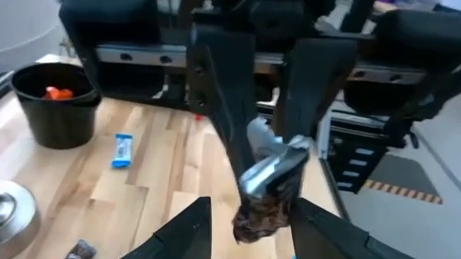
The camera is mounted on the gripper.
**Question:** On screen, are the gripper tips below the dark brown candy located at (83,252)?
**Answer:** No.

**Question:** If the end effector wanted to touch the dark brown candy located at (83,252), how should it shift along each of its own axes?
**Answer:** 7.9 inches to the left, then 7.9 inches down, then 9.3 inches forward.

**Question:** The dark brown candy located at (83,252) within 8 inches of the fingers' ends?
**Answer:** No.

